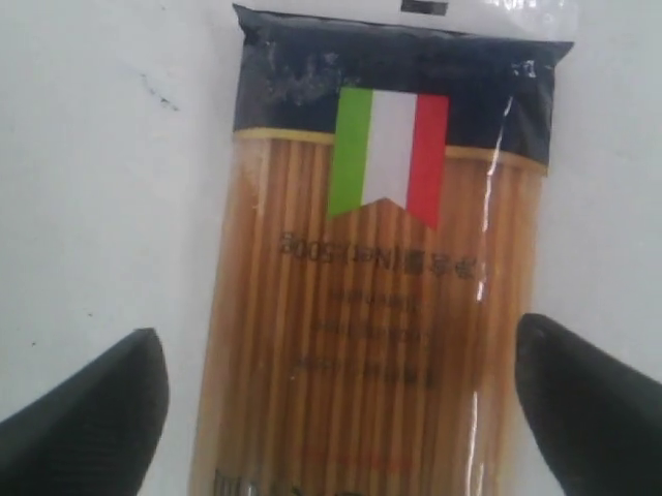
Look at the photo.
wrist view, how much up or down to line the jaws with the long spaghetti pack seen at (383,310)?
Up: 7 mm

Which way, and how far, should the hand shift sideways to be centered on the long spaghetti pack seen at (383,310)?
Right: 12 mm

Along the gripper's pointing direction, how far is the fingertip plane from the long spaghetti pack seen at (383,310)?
~14 mm

